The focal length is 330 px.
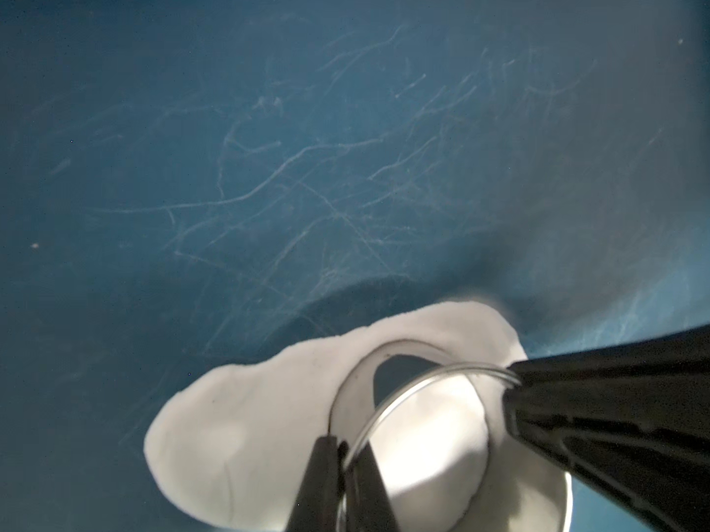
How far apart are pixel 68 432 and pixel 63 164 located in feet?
0.276

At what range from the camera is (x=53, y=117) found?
103mm

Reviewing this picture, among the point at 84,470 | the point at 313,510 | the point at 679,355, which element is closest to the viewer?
the point at 313,510

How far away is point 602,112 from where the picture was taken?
0.522ft

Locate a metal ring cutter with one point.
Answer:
(418, 388)

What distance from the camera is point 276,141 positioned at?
12.1 cm

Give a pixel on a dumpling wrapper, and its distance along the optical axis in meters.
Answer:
[430, 453], 0.124 meters

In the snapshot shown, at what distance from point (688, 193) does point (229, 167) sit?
22.3cm

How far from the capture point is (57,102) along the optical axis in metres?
0.103

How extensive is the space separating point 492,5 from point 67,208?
17.9 cm

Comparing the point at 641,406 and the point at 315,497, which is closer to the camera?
the point at 315,497

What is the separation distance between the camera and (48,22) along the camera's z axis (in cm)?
10.2

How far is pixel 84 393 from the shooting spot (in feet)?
0.359

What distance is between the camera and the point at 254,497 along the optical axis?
0.403ft

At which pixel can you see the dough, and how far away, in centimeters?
[250,428], 12.2 centimeters

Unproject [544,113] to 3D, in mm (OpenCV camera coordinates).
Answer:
(84, -64, 151)

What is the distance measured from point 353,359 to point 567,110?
0.142 metres

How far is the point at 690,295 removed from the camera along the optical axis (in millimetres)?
177

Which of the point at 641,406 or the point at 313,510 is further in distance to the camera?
the point at 641,406

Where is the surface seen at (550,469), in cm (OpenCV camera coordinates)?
(6.8, 6.7, 11.8)
